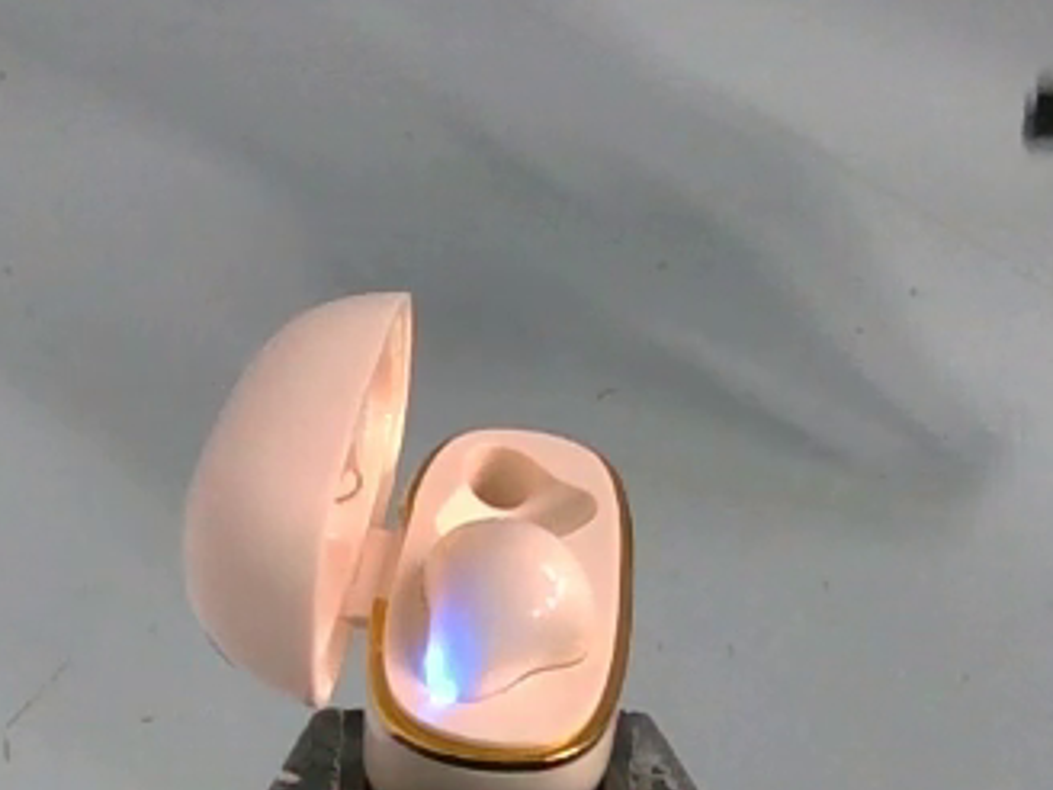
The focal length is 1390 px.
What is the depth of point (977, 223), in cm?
45.0
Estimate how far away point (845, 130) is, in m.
0.458
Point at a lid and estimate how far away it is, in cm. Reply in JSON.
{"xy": [303, 447], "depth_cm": 12.0}
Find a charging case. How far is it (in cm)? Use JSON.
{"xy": [313, 566], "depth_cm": 11.7}
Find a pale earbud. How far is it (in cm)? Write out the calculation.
Position in the image: (512, 618)
Edge pixels: (508, 518), (508, 688)
Span in the image = 688 - 518 = 170 px
Physical span: about 1.4 cm
Depth = focal length * physical span / span in the image = 1390 * 1.4 / 170 = 11.4 cm
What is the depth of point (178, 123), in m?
0.426
